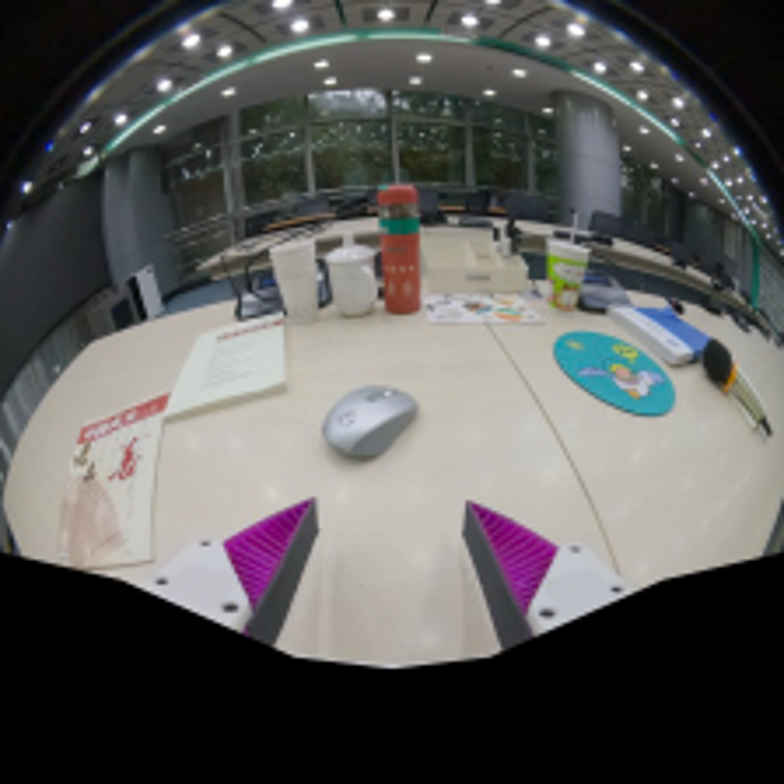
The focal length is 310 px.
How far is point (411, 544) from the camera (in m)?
0.202
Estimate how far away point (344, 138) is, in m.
3.583
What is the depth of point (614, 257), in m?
1.520
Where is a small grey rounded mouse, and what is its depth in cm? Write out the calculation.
Location: (362, 421)
Edges: (346, 395), (391, 440)
Size in pixels = √((391 - 346)² + (440 - 395)²) = 64 px
True size ≈ 5.9 cm
Distance from the camera = focal length · true size / size in pixels = 310 · 5.9 / 64 = 28.6 cm
